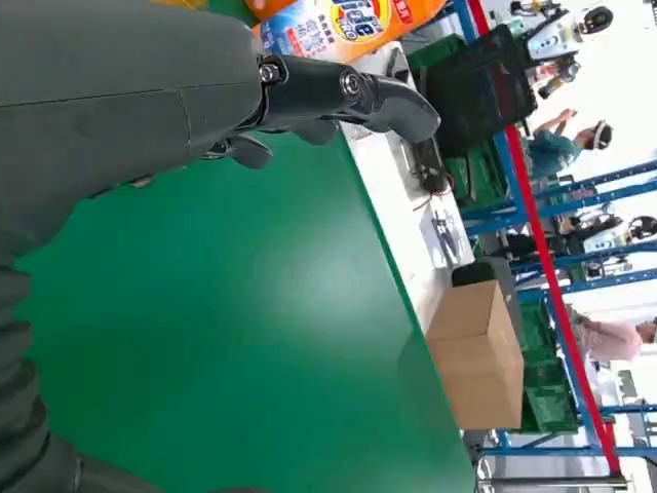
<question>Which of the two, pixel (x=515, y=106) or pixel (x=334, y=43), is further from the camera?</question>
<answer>pixel (x=515, y=106)</answer>
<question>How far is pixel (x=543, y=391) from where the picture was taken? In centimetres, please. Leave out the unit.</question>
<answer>248</answer>
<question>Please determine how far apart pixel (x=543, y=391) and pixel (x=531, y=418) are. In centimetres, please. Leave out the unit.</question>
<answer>20</answer>
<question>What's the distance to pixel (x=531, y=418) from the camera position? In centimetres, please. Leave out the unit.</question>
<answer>256</answer>
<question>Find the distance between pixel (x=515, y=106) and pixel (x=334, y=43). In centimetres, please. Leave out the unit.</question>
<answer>159</answer>
